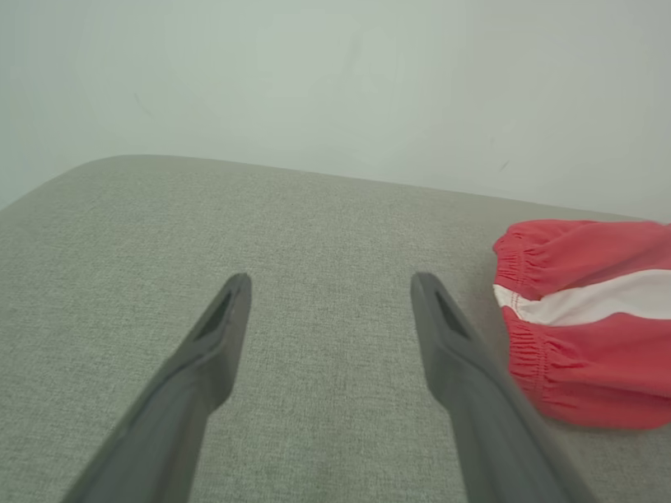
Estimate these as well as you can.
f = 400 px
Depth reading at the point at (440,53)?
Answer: I'd estimate 584 mm.
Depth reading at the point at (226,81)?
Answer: I'd estimate 611 mm.
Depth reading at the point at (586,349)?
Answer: I'd estimate 214 mm.
